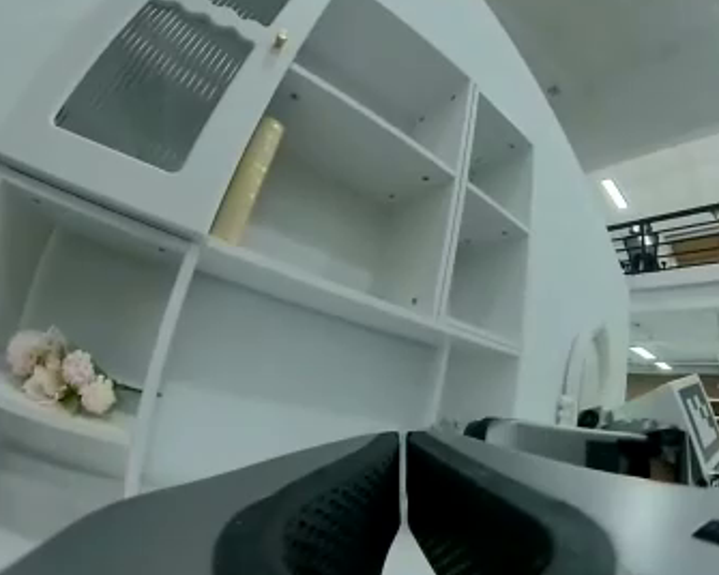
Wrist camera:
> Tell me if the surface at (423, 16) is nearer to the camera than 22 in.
no
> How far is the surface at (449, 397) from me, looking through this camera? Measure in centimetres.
86.0
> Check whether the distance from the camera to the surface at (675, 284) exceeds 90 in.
yes
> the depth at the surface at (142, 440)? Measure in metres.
0.349
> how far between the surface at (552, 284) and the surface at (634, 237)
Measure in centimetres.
395.8
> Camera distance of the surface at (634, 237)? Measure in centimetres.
365.1
